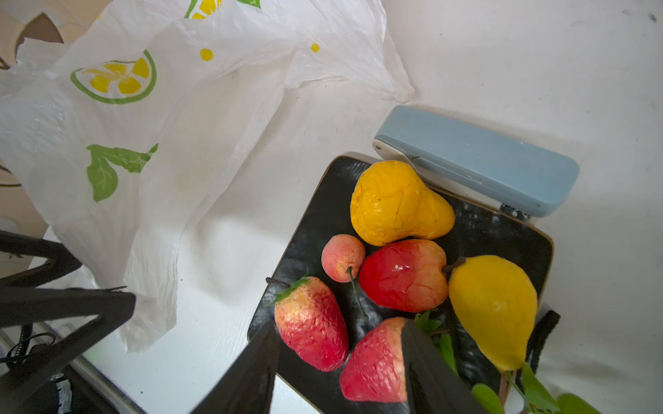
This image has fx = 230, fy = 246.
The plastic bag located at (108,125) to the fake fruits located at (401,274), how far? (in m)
They're about 0.259 m apart.
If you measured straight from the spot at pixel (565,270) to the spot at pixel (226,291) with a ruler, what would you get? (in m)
That's roughly 0.326 m.
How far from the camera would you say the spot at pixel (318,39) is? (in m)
0.224 m.
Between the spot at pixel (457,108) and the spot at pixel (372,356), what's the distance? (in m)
Somewhere around 0.230 m.
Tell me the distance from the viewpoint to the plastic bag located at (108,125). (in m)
About 0.190 m.
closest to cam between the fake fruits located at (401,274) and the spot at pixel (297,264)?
It's the fake fruits located at (401,274).
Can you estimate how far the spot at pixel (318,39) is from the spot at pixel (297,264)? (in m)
They're about 0.207 m apart.
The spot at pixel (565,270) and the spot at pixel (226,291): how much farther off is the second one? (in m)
Looks like 0.090 m.
